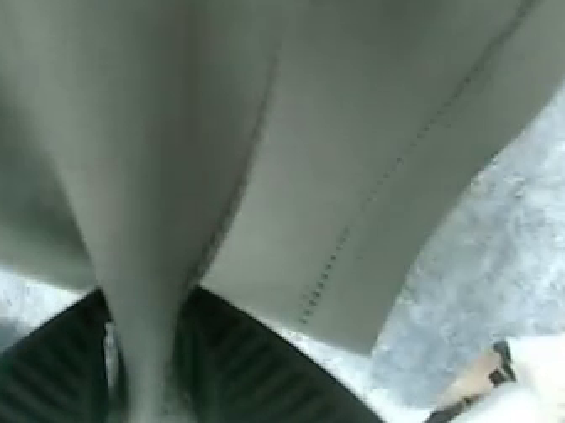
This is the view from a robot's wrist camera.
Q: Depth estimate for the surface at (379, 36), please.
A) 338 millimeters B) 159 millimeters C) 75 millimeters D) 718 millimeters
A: B
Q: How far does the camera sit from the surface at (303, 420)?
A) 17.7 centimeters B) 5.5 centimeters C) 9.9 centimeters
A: C
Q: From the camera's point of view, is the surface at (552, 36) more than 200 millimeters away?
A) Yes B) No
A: B
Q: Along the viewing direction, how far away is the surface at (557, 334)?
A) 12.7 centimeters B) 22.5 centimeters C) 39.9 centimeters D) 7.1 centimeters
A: B
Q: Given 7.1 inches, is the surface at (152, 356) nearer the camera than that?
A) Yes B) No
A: A
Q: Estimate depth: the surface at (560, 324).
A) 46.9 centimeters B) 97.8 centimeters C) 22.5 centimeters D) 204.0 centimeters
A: C
